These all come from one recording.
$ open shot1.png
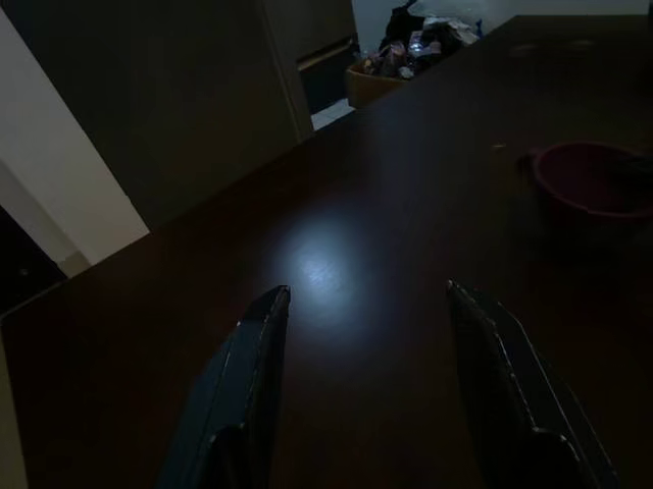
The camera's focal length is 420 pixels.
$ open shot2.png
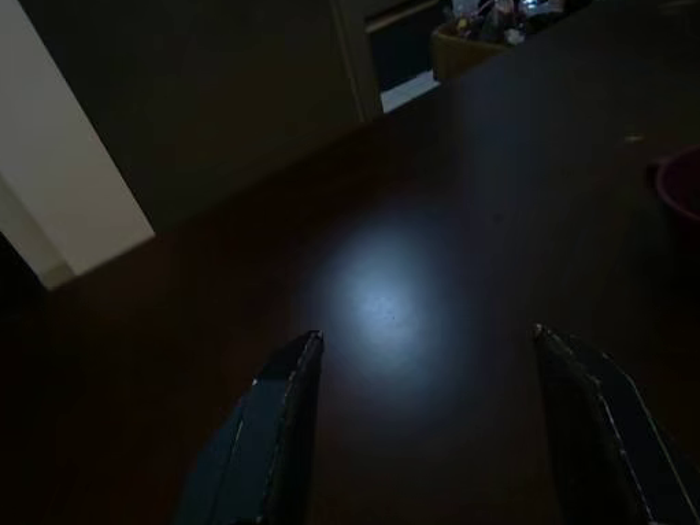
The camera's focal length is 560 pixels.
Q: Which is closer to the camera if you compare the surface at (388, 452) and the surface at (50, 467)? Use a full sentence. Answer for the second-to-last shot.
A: Between the surface at (50, 467) and the surface at (388, 452), the nearer to the camera turns out to be the surface at (388, 452).
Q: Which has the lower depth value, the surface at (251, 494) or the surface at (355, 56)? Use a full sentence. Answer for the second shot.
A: Checking the surface at (251, 494) against the surface at (355, 56), the one with less depth is the surface at (251, 494).
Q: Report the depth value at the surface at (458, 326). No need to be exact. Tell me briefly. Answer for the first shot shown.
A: The surface at (458, 326) appears at a camera distance of 10cm.
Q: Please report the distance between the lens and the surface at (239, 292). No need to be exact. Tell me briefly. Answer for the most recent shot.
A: Measured from the camera, the surface at (239, 292) is 45cm away.
